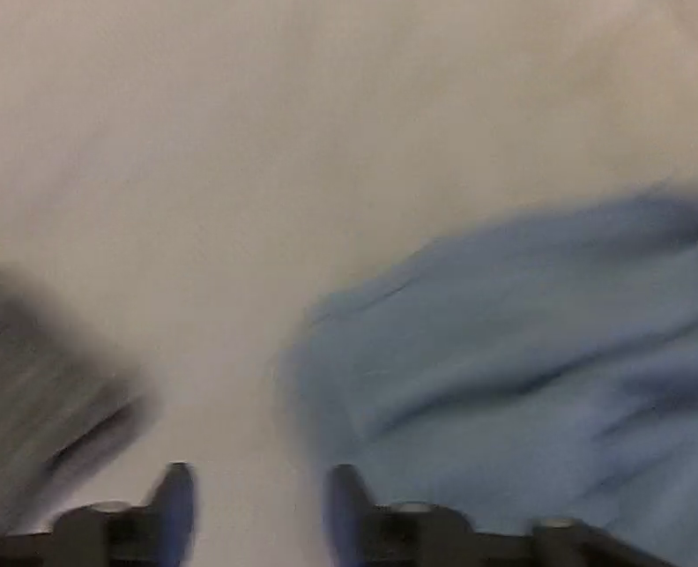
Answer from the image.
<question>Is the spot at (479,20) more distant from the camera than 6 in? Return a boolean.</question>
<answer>True</answer>
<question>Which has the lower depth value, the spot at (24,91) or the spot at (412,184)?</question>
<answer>The spot at (412,184).</answer>
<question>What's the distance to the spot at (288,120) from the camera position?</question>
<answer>12.7 in.</answer>
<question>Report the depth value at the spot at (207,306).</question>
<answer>10.7 in.</answer>
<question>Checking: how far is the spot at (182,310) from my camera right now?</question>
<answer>10.6 in.</answer>
